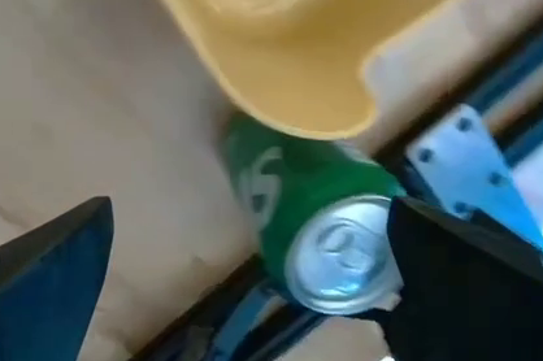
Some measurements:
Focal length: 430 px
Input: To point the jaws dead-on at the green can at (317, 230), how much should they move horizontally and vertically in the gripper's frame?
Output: The gripper should go 2.8 cm to the right and 3.2 cm down.
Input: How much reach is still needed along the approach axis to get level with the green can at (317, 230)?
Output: That'd be 4.6 cm.
